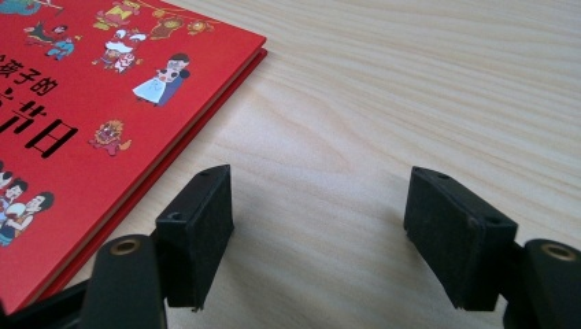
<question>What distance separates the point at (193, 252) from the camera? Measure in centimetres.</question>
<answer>6.2</answer>
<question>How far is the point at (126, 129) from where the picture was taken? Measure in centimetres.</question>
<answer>11.5</answer>
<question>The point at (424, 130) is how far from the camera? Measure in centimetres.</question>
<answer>12.9</answer>
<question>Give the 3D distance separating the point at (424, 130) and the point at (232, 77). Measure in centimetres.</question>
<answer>8.7</answer>
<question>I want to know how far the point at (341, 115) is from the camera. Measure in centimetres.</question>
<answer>13.3</answer>
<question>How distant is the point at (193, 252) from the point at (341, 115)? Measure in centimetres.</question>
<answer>9.2</answer>
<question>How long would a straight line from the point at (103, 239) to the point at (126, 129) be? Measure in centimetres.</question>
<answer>4.1</answer>
